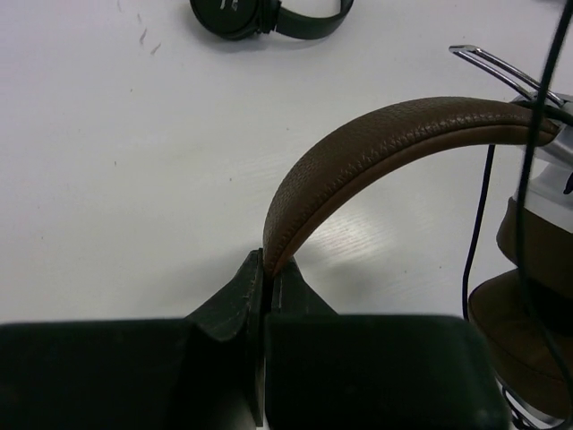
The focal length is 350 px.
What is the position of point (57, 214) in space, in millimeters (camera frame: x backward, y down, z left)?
(-277, -1, 185)

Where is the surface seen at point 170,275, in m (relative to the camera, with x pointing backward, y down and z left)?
(-0.279, 0.048, 0.095)

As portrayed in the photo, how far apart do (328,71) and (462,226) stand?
0.197 metres

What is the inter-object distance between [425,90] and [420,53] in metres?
0.044

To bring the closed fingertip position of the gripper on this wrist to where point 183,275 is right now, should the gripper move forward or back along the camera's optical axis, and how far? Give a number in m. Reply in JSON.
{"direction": "forward", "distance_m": 0.131}

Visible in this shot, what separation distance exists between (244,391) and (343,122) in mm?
298

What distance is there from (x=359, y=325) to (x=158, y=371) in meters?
0.020

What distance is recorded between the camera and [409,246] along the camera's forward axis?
314 mm

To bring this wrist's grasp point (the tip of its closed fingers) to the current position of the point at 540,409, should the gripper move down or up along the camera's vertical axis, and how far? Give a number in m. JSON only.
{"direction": "down", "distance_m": 0.062}

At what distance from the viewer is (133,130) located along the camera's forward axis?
302mm

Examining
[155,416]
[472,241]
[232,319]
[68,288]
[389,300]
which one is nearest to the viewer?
[155,416]

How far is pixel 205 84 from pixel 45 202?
16.7 centimetres

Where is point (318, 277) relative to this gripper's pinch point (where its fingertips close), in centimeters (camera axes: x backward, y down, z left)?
(-14.7, 3.4, -3.1)

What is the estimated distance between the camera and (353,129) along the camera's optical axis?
112 mm

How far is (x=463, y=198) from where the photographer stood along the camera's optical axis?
0.334 meters

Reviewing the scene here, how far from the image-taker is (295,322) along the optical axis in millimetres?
35

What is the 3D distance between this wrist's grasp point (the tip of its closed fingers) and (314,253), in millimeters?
154

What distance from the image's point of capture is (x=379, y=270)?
1.001 feet

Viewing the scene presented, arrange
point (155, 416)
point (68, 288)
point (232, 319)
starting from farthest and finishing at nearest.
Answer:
point (68, 288)
point (232, 319)
point (155, 416)

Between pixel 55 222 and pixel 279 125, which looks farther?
pixel 279 125

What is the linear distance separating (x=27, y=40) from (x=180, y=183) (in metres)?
0.188

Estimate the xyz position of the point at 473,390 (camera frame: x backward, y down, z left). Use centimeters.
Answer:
(-3.0, 1.5, -1.6)

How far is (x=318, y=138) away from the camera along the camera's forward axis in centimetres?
32.6

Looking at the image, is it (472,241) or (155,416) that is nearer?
(155,416)

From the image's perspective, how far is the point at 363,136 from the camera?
10.6 centimetres

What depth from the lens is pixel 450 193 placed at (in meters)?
0.333
